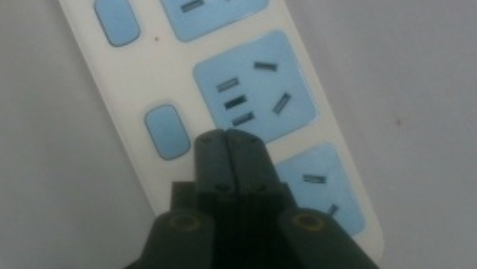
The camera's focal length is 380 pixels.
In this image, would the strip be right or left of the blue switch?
left
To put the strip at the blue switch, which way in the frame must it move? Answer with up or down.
down
